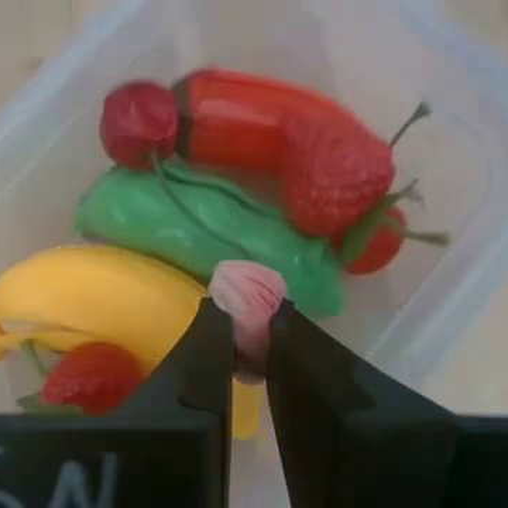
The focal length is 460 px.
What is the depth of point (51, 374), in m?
0.118
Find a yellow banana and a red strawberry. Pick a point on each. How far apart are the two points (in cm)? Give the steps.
Yellow banana: pixel (88, 294), depth ≈ 12.6 cm
Red strawberry: pixel (98, 376), depth ≈ 11.5 cm
Gap across the image ≈ 2.0 cm
Depth gap = 12.6 - 11.5 = 1.1 cm
Distance = √(gap across the image² + depth gap²) = √(2.0² + 1.1²) = 2.3 cm
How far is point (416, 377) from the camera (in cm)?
15.7
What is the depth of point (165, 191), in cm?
13.4
